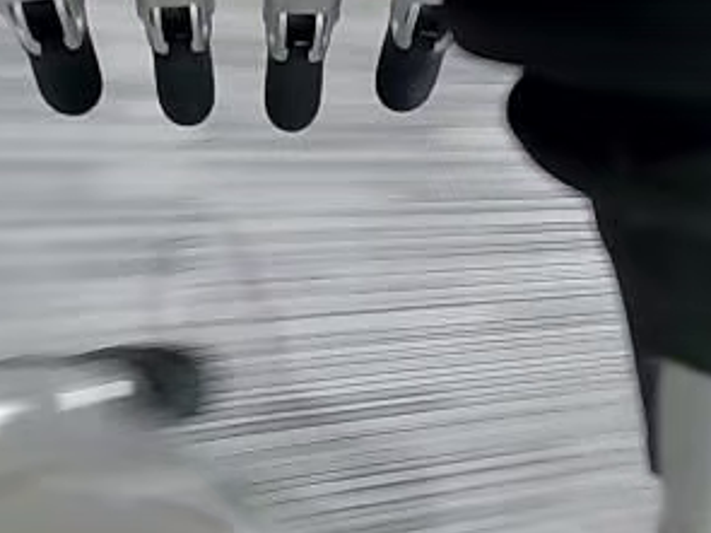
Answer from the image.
1. Need the closer of point (582,237) and point (422,459) to the camera.
I'd say point (422,459).
2. Looking at this photo, is point (500,153) or point (80,133) farther from where the picture was taken?
Point (500,153), I'd say.
3. how much farther is point (459,109) compared to point (30,266)
Use centimeters. Roughly is fine.
That's about 20 cm.
4. Depth of point (504,454) from the viewer in centimeters? Roughly is fine.
About 75 cm.
5. Please estimate how far point (80,133) lies from point (459,109). Use centimeters. Roughly is fine.
Looks like 37 cm.
6. how far apart point (30,266) and point (504,454)
Use centimeters. Roughly is fine.
approx 47 cm
